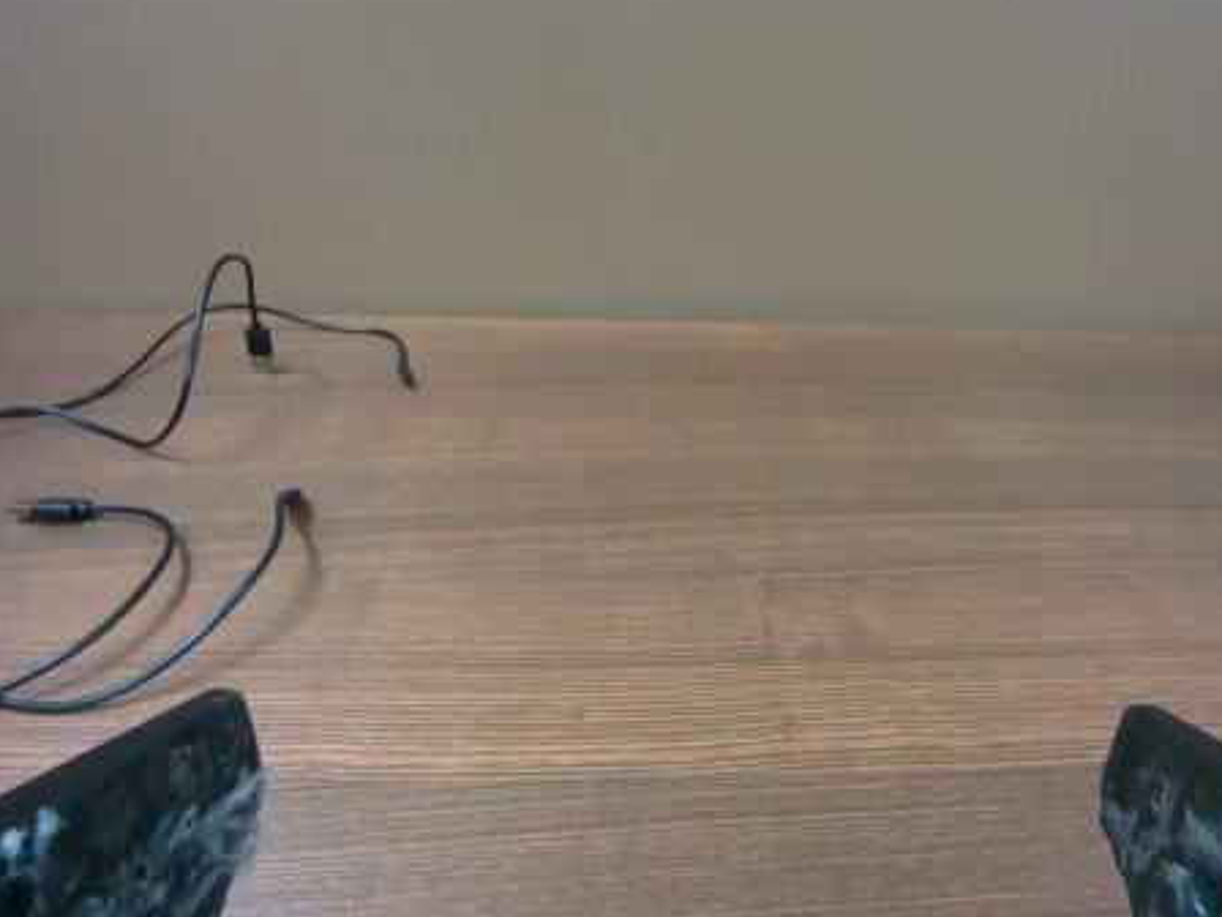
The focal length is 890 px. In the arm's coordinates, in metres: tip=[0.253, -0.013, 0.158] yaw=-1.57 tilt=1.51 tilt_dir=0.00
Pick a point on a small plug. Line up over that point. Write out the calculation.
Small plug: pixel (53, 508)
Where the gripper would land: below the image
Error right in the image ≈ -0.281 m
Error up in the image ≈ 0.258 m
Image right, in the arm's axes = (cos(yaw), sin(yaw)) = (cos(-1.57), sin(-1.57)) = (0.001, -1.000)
Image up, in the arm's axes = (-sin(yaw), cos(yaw)) = (1.000, 0.001)
Move = error right · image right + error up · image up = -0.281 · (0.001, -1.000) + 0.258 · (1.000, 0.001) = (0.258, 0.281) m
Goal = tip + move = (0.253, -0.013) + (0.258, 0.281) = (0.511, 0.268) m
Distance to move = √(0.258² + 0.281²) = 0.381 m
Lined up to begin with (within 0.02 m)? 0.381 ≥ 0.02, so no
